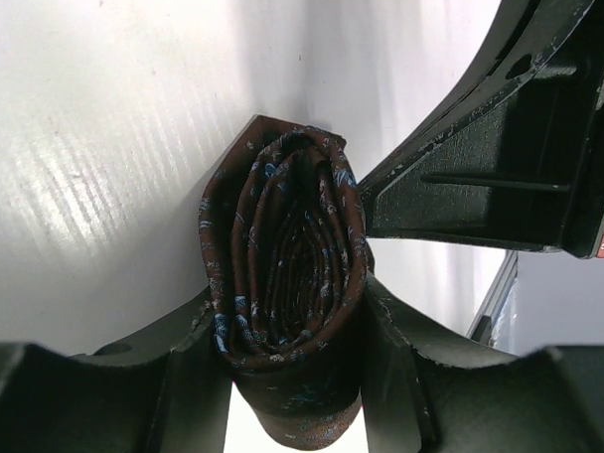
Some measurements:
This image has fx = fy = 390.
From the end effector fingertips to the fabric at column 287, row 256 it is two centimetres.
